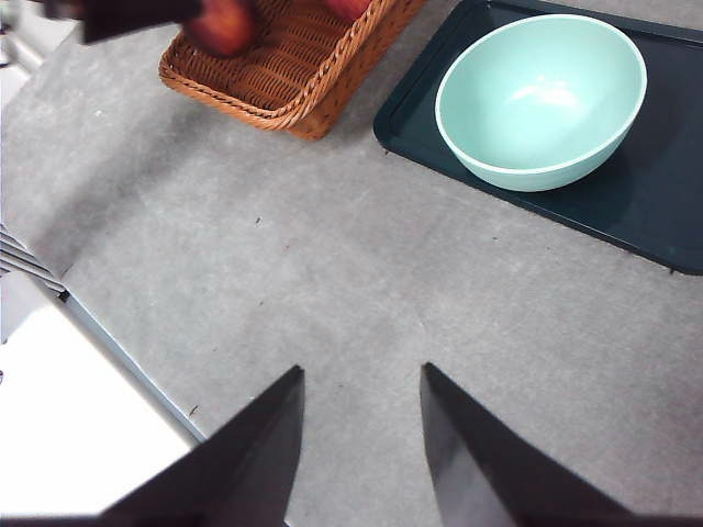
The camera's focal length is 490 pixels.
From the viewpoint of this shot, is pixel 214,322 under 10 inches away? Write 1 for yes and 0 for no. 0
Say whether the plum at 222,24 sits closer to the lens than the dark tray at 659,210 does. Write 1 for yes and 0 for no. 0
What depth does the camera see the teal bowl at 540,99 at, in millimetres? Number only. 355
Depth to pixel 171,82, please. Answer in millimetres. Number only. 440
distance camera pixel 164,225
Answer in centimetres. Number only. 45.6
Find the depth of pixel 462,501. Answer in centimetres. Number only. 8.8
